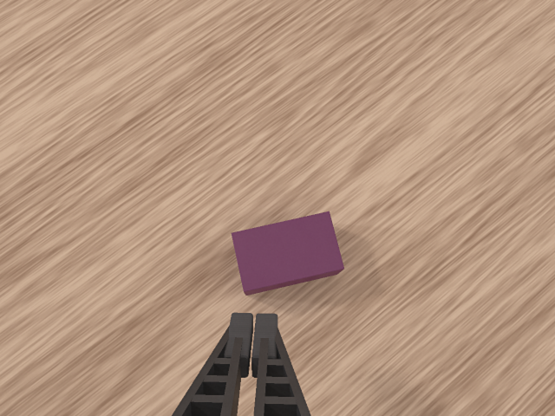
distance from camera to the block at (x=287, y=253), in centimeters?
I'd estimate 22.5 cm.
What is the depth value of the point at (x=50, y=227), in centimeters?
About 25.2 cm.
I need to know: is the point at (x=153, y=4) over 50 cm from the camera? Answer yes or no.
No.
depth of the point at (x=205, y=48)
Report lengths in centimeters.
It's roughly 27.8 cm from the lens.
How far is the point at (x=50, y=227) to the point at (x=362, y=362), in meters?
Somewhere around 0.171 m.
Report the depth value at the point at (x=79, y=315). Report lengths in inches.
9.5 in.
